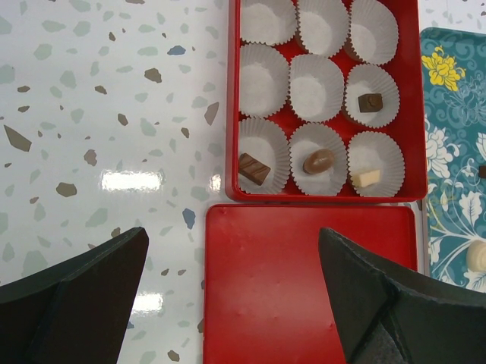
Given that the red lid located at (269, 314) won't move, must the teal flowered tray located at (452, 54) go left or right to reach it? left
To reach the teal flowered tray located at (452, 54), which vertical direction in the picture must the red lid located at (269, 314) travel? up
